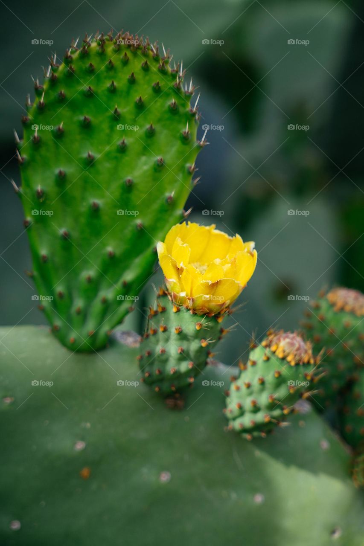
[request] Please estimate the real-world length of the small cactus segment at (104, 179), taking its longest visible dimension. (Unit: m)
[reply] Somewhere around 0.168 meters.
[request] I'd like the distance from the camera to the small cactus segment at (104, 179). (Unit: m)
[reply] Approximately 0.403 meters.
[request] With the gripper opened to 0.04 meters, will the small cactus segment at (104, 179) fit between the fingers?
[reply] No
